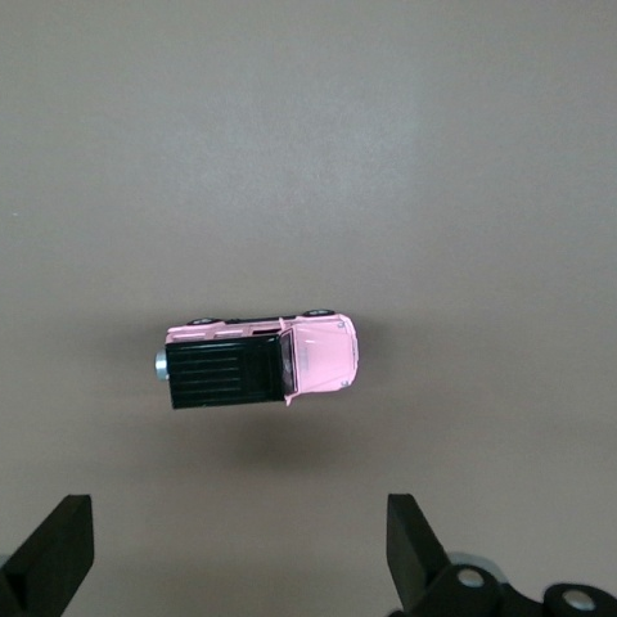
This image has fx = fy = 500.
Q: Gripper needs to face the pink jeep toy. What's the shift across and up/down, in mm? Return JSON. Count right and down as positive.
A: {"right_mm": 6, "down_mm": -22}
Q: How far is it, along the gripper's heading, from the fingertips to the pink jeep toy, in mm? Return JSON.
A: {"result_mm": 147}
